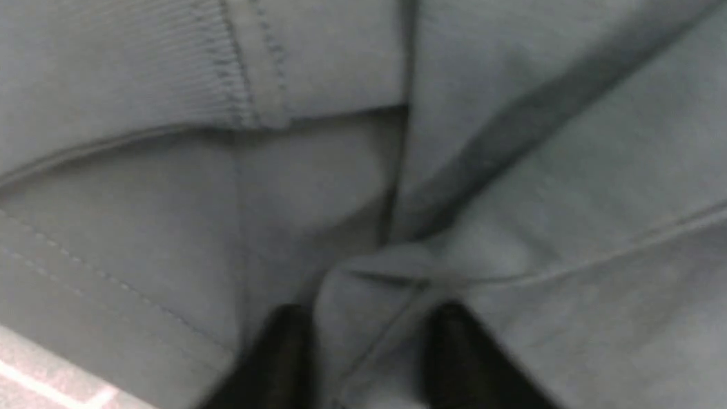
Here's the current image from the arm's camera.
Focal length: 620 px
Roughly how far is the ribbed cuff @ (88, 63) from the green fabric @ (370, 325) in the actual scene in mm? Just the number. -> 63
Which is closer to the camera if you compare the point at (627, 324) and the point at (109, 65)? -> point at (109, 65)
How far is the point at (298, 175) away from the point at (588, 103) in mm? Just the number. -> 48
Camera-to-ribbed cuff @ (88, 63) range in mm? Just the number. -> 87
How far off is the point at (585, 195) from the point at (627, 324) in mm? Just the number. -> 37
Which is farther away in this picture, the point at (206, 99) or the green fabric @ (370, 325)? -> green fabric @ (370, 325)
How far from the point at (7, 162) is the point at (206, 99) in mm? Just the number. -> 32
